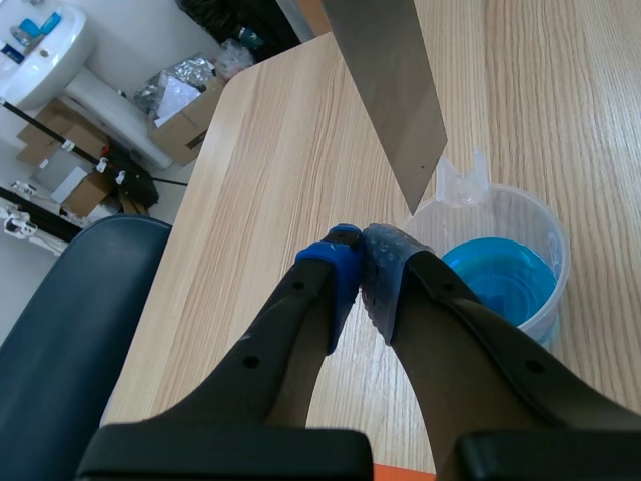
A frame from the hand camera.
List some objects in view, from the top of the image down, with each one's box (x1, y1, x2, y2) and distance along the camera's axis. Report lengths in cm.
white sink: [0, 4, 95, 110], 168.5 cm
clear plastic bag: [214, 39, 255, 82], 204.8 cm
cardboard box: [149, 79, 224, 165], 204.8 cm
cardboard box: [17, 99, 108, 166], 195.3 cm
clear plastic cup: [403, 152, 570, 344], 23.7 cm
cardboard box: [63, 172, 115, 217], 192.4 cm
dark blue chair: [0, 215, 171, 481], 47.7 cm

